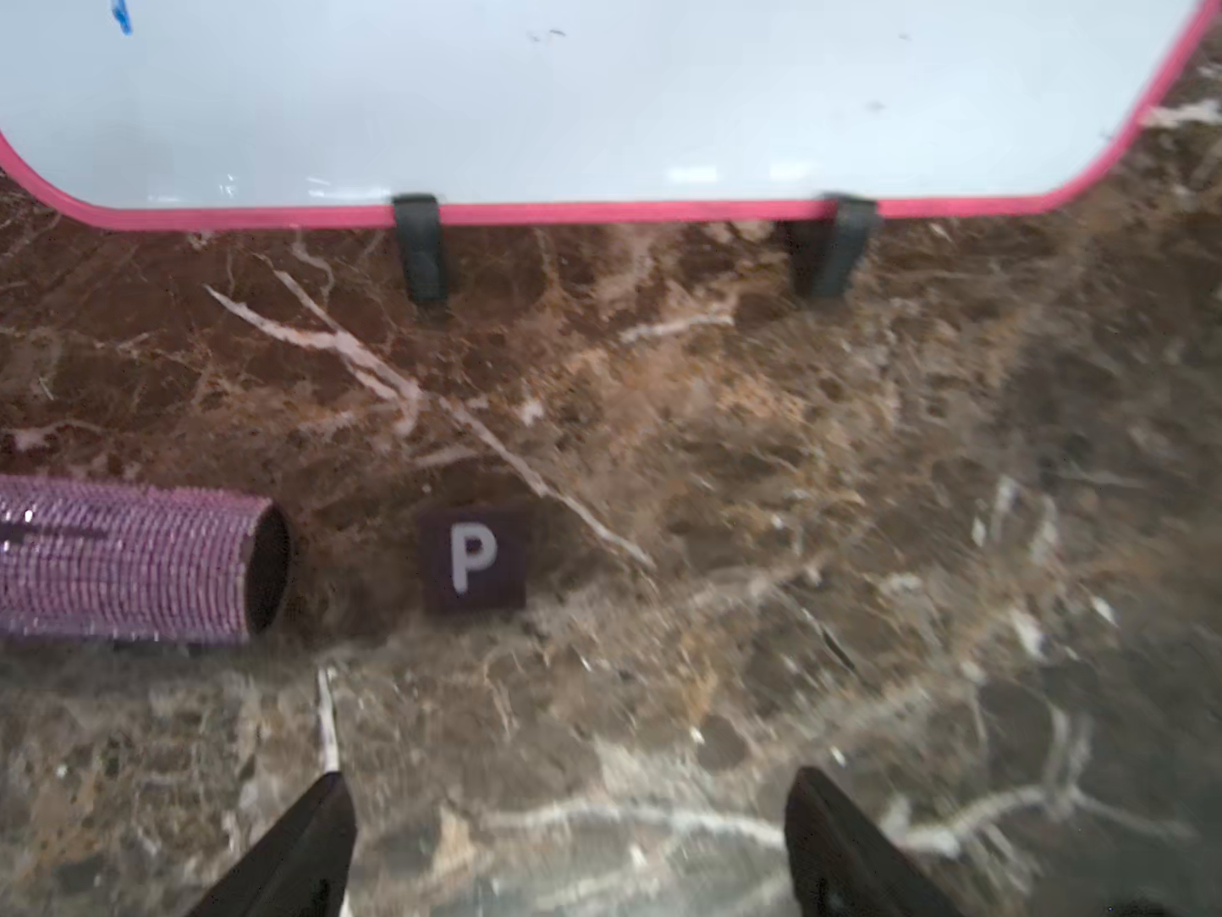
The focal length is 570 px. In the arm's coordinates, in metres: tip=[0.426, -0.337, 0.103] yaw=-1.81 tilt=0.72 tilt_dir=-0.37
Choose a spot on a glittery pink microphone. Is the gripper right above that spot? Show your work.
Glittery pink microphone: at (14, 552)
Spot straight below the gripper: (535, 723)
Error right in the picture ≈ -0.127 m
Error up in the picture ≈ 0.043 m
Picture right, in the arm's axes = (cos(yaw), sin(yaw)) = (cos(-1.81), sin(-1.81)) = (-0.237, -0.972)
Picture up, in the arm's axes = (-sin(yaw), cos(yaw)) = (0.972, -0.237)
Move = error right * picture right + error up * picture up = -0.127 * (-0.237, -0.972) + 0.043 * (0.972, -0.237) = (0.072, 0.113) m
Target = tip + move = (0.426, -0.337) + (0.072, 0.113) = (0.498, -0.224) m
Distance to move = sqrt(0.072^2 + 0.113^2) = 0.134 m
Lined up (within 0.02 m)? 0.134 >= 0.02, so no
